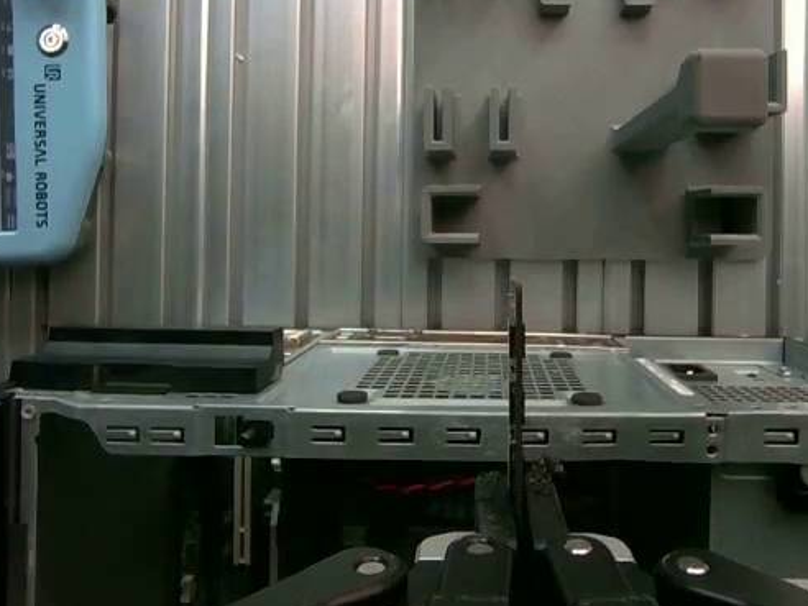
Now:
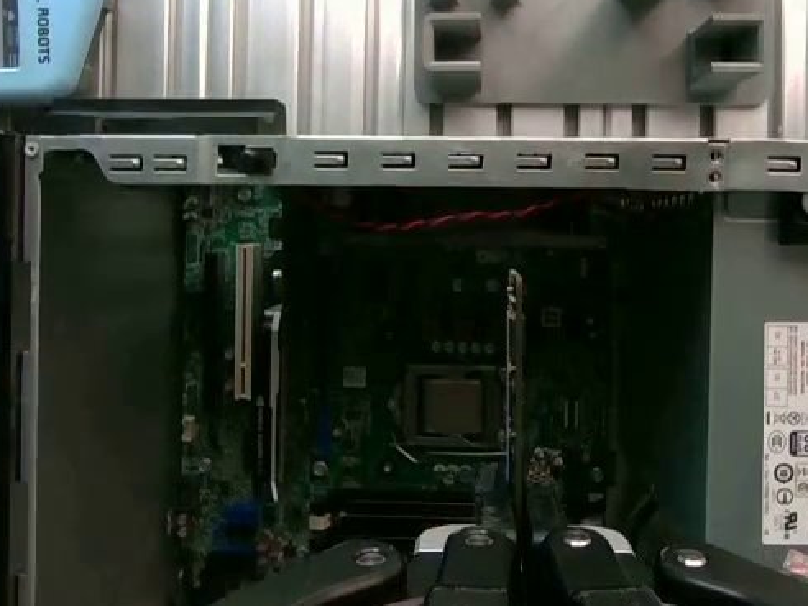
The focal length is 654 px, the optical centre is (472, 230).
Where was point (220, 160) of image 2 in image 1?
[217, 431]
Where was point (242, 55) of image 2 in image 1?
[240, 206]
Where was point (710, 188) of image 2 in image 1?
[707, 460]
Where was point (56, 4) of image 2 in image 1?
[54, 168]
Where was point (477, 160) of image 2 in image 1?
[474, 435]
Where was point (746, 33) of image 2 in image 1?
[745, 199]
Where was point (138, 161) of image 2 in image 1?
[135, 433]
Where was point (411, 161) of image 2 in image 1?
[408, 436]
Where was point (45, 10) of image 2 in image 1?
[43, 174]
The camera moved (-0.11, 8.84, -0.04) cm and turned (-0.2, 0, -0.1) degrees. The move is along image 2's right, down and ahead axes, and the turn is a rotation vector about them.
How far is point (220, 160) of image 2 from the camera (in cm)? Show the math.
In image 1: (217, 431)
Lens distortion: small
Corrected for the turn = (217, 431) rotated by (0.2, 0, 0.1) degrees = (217, 428)
Shift in y = 428 - 160 = 268 px
Pixels from centre = 428 - 230 = 198 px
Depth = (focal length · move down - pixels from centre · move ahead) / shift = (654 · 8.84 - 198 · (-0.04)) / 268 = (5781.36 - (-7.92)) / 268 = 5789.28 / 268 = 21.6 cm
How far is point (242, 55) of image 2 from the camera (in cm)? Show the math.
In image 1: (240, 206)
Lens distortion: small
Corrected for the turn = (240, 206) rotated by (0.2, 0, 0.1) degrees = (240, 203)
Shift in y = 203 - 55 = 148 px
Pixels from centre = 203 - 230 = -27 px
Depth = (focal length · move down - pixels from centre · move ahead) / shift = (654 · 8.84 - (-27) · (-0.04)) / 148 = (5781.36 - 1.08) / 148 = 5780.28 / 148 = 39.1 cm
